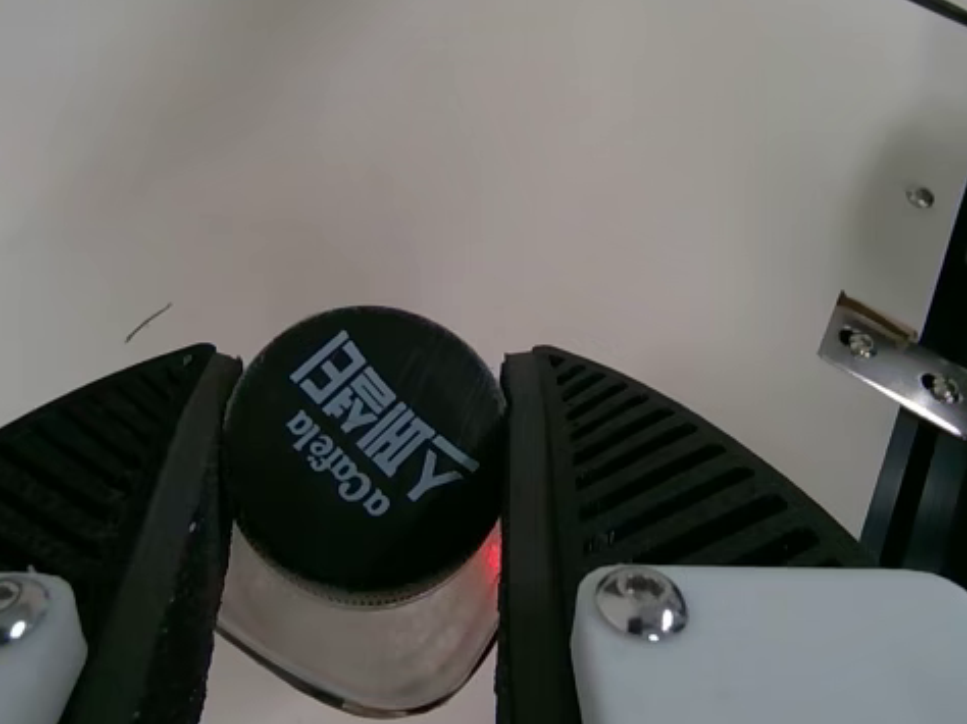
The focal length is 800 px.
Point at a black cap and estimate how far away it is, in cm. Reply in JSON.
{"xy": [362, 423], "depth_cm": 10.7}
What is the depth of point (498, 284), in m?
0.336
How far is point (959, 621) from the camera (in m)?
0.065
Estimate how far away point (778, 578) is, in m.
0.070
